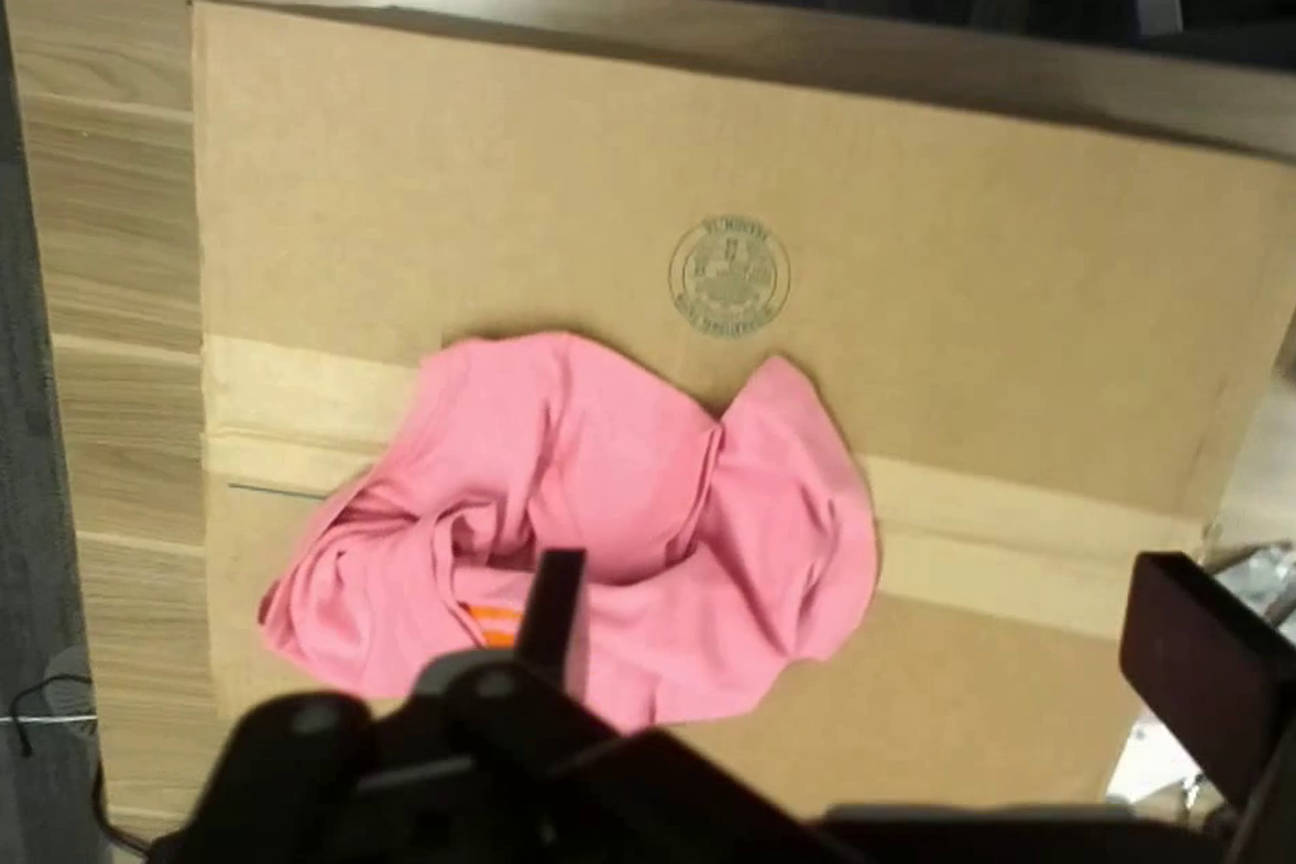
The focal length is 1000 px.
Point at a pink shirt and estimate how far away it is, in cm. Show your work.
Pixel: (633, 497)
Edge pixels: (325, 500), (877, 565)
Apparent span = √((877 - 325)² + (565 - 500)²) = 556 px
True span ≈ 25.7 cm
Distance from the camera = focal length × true span / apparent span = 1000 × 25.7 / 556 = 46.2 cm
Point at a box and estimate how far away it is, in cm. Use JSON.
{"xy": [1024, 293], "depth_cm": 41.9}
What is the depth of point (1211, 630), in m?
0.136
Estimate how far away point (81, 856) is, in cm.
203.6
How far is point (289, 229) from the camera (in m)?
0.426
